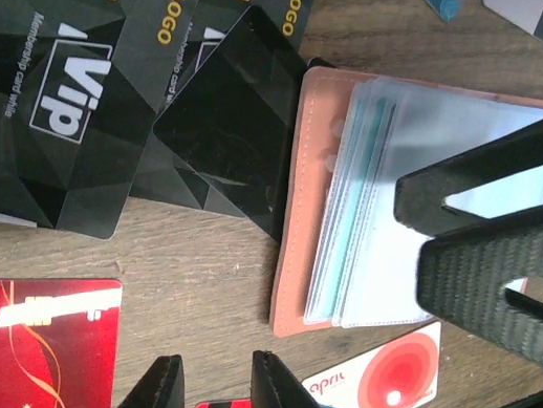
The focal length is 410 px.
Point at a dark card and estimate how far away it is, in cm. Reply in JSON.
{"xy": [229, 123], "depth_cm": 14.0}
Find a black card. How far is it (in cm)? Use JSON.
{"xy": [70, 57], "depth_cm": 11.6}
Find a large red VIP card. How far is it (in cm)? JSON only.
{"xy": [30, 366], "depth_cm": 14.2}
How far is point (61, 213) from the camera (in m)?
0.13
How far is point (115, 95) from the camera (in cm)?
12.4
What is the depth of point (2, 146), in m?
0.12
